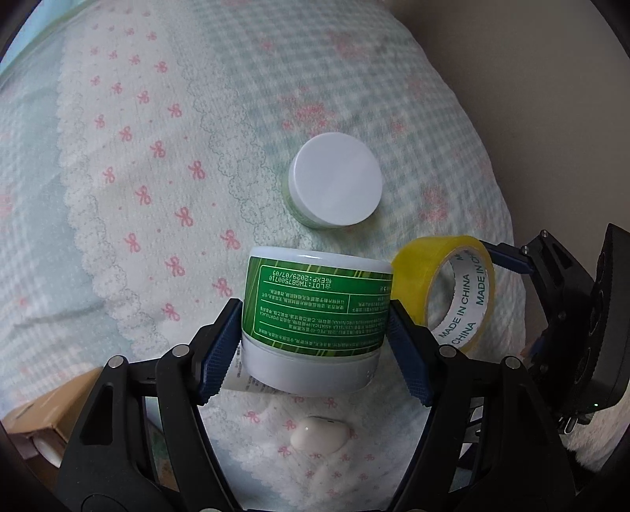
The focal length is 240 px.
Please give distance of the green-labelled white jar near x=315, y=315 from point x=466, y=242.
12.7 centimeters
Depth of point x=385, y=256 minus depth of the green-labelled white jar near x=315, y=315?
13.0 centimeters
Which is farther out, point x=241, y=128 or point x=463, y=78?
point x=463, y=78
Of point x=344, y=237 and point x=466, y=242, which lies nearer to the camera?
point x=466, y=242
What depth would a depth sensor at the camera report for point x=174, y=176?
15.9 centimeters
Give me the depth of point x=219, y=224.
17.1 centimeters
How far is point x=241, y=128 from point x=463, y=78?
49.8 centimeters
